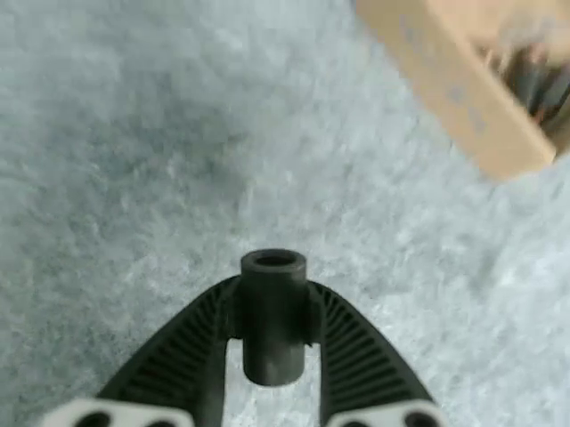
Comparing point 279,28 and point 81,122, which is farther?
point 279,28

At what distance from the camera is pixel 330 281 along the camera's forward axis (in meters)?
0.229

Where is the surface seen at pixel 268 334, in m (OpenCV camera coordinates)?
(-0.008, 0.034, 0.112)

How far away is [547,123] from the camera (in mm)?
278

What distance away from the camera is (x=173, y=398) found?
0.258ft

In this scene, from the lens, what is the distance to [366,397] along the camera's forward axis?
0.081 m

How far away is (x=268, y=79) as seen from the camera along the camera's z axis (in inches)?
9.61

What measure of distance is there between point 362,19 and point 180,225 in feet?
0.582

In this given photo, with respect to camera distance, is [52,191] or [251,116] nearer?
[52,191]

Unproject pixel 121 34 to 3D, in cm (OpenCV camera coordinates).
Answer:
(-9.9, -10.3, 23.0)

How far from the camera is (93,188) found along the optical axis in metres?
0.213

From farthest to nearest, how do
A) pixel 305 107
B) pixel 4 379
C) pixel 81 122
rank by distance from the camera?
pixel 305 107 → pixel 81 122 → pixel 4 379

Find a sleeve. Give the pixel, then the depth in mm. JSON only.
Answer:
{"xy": [273, 342], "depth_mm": 113}

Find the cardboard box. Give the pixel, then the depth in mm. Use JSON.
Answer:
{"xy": [445, 89], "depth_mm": 245}

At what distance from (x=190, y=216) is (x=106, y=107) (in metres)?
0.076

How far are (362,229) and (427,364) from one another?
0.281 ft

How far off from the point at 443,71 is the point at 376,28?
0.176 ft

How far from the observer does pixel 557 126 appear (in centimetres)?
26.8

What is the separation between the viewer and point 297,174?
9.33 inches
